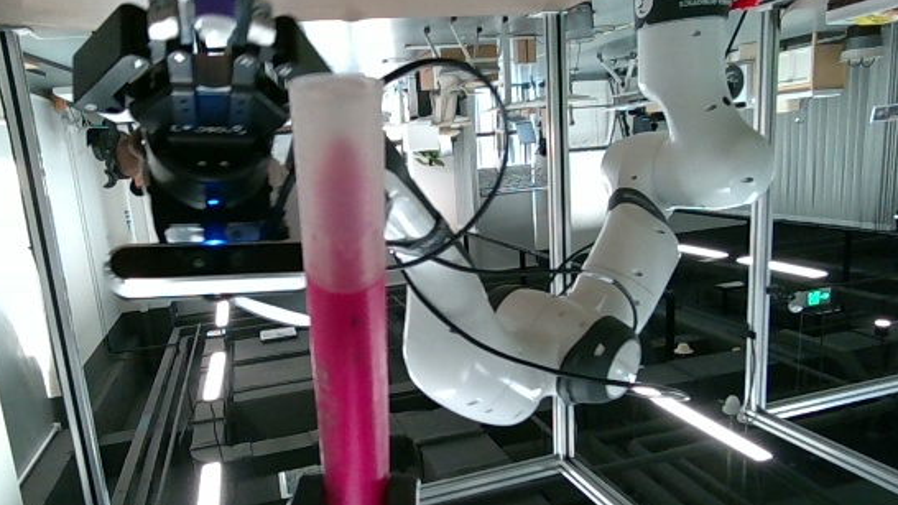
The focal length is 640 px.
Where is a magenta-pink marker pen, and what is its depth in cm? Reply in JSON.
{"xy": [344, 412], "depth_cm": 12.7}
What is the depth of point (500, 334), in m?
0.649
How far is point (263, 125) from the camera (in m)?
0.336
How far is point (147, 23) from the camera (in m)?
0.304
